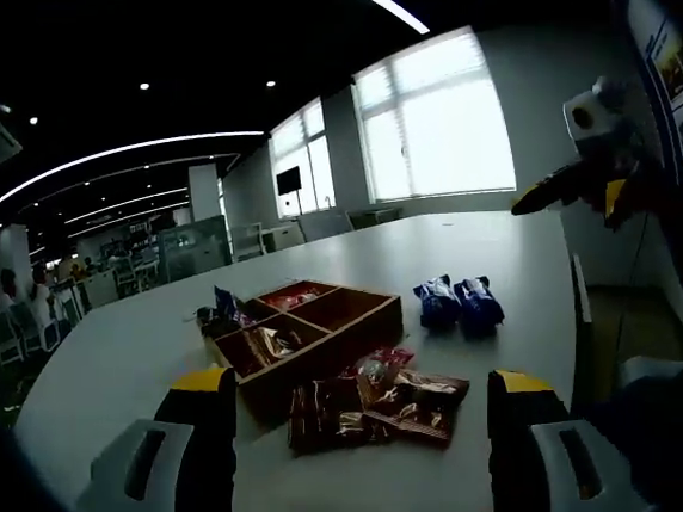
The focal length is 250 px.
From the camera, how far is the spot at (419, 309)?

0.341 metres.

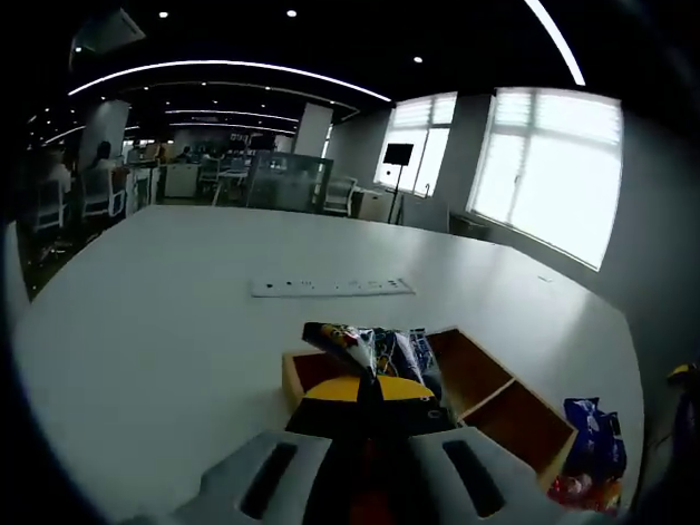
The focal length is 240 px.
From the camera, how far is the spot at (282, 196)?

1.122 metres.

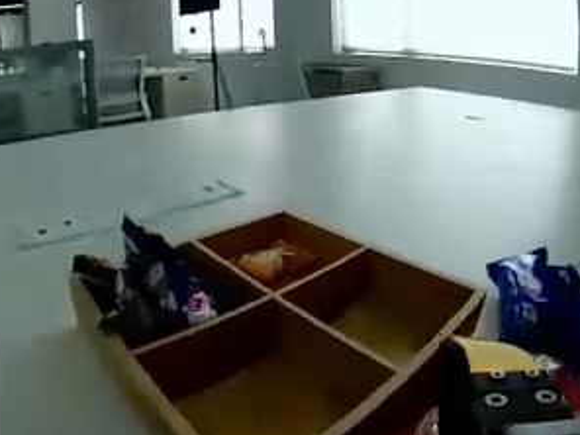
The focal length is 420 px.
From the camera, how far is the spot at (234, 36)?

3.559 metres.

